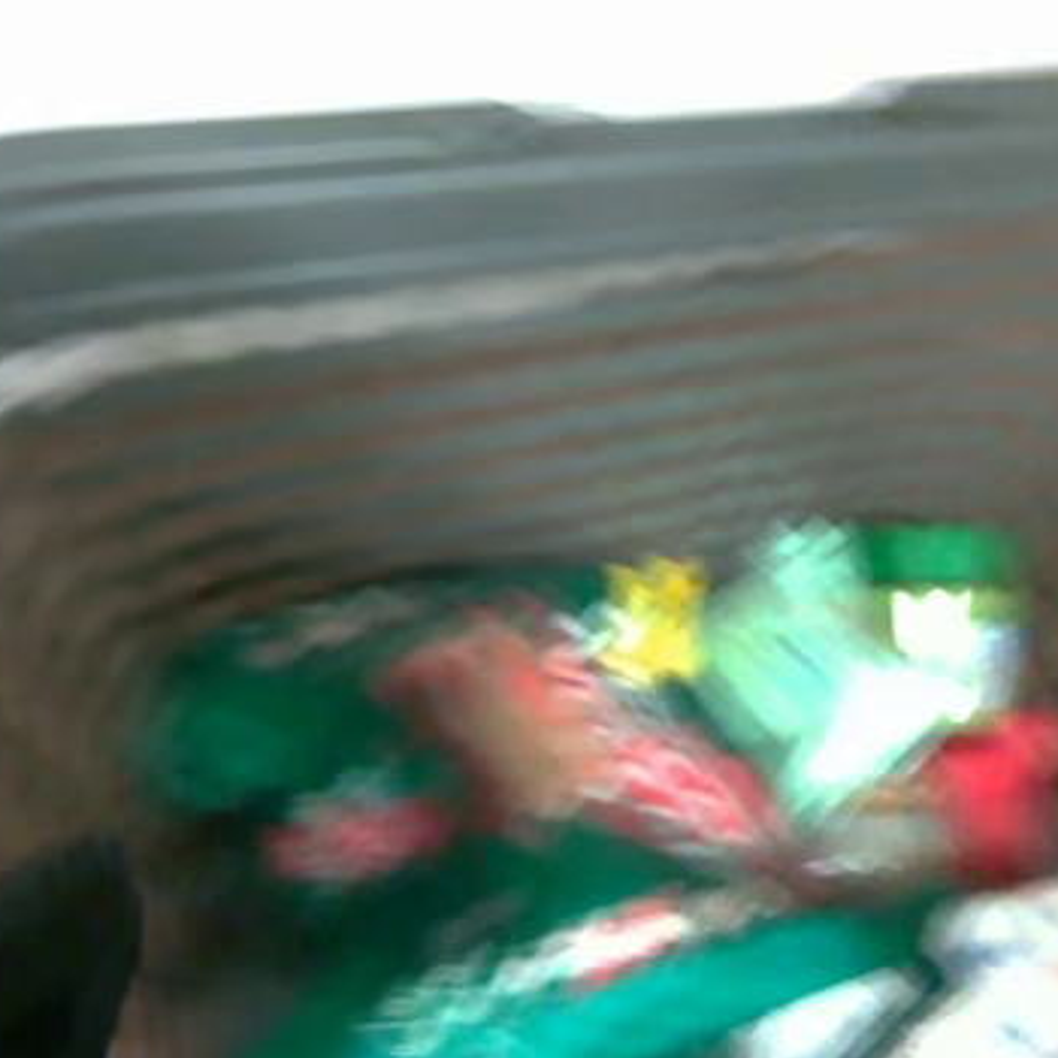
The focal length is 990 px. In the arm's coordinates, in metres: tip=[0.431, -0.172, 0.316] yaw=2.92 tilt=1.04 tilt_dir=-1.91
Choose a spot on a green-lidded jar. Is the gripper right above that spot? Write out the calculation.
Green-lidded jar: at (941, 569)
Where the gripper would land: (456, 1042)
Gap right in the image ≈ 0.198 m
Gap up in the image ≈ 0.192 m
Image right, in the arm's axes = (cos(yaw), sin(yaw)) = (cos(2.92), sin(2.92)) = (-0.976, 0.220)
Image up, in the arm's axes = (-sin(yaw), cos(yaw)) = (-0.220, -0.976)
Move = gap right × image right + gap up × image up = 0.198 × (-0.976, 0.220) + 0.192 × (-0.220, -0.976) = (-0.235, -0.144) m
Target = tip + move = (0.431, -0.172) + (-0.235, -0.144) = (0.196, -0.316) m
Length of the move = √((-0.235)² + (-0.144)²) = 0.276 m
Lined up (within 0.02 m)? 0.276 ≥ 0.02, so no
